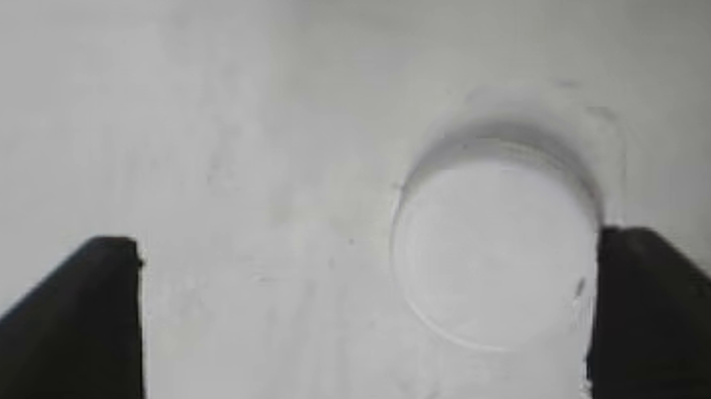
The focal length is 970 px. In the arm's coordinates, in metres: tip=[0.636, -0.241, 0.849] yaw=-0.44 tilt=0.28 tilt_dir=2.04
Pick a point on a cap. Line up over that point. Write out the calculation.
Cap: pixel (496, 245)
Where the gripper would land: (442, 146)
Gap right in the picture ~ 0.011 m
Gap up in the picture ~ -0.020 m
Picture right, in the arm's axes = (cos(yaw), sin(yaw)) = (cos(-0.44), sin(-0.44)) = (0.905, -0.426)
Picture up, in the arm's axes = (-sin(yaw), cos(yaw)) = (0.426, 0.905)
Move = gap right * picture right + gap up * picture up = 0.011 * (0.905, -0.426) + (-0.020) * (0.426, 0.905) = (0.001, -0.023) m
Goal = tip + move = (0.636, -0.241) + (0.001, -0.023) = (0.637, -0.264) m
Length of the move = sqrt(0.001**2 + (-0.023)**2) = 0.023 m
Lined up before the move (within 0.02 m)? 0.023 >= 0.02, so no
